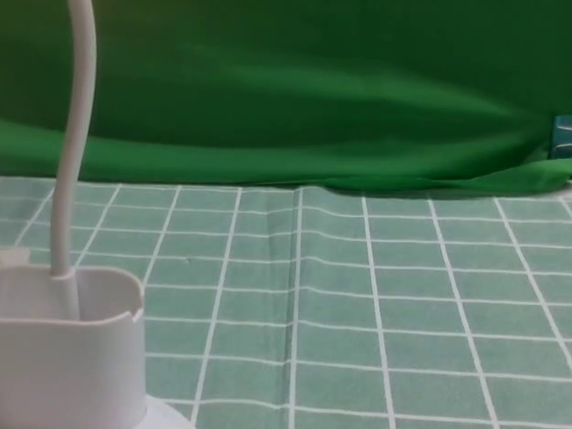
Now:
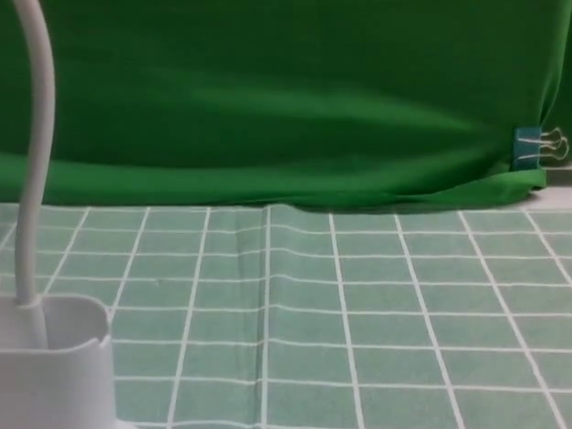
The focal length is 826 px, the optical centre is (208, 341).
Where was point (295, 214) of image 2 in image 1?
[327, 197]
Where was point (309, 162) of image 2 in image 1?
[343, 145]
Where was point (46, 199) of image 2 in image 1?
[81, 175]
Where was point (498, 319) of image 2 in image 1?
[533, 308]
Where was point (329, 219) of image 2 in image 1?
[362, 202]
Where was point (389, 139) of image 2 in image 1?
[425, 123]
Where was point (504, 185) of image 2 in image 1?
[541, 173]
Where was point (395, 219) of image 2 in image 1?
[429, 204]
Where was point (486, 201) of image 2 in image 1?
[523, 189]
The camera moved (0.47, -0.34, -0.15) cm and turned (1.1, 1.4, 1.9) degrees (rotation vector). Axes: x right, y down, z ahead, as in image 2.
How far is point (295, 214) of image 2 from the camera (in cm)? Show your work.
Match in image 1: (327, 197)
Lens distortion: small
With the camera's turn undone = (327, 197) rotated by (-1.1, -1.4, -1.9) degrees = (302, 210)
Disparity in x = 302 - 295 = 7 px, too small to triangulate
Depth ≈ 62.9 cm
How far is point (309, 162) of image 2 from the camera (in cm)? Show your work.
Match in image 1: (343, 145)
Lens distortion: small
With the camera's turn undone = (343, 145) rotated by (-1.1, -1.4, -1.9) degrees = (316, 158)
Disparity in x = 316 - 309 = 7 px, too small to triangulate
Depth ≈ 65.8 cm
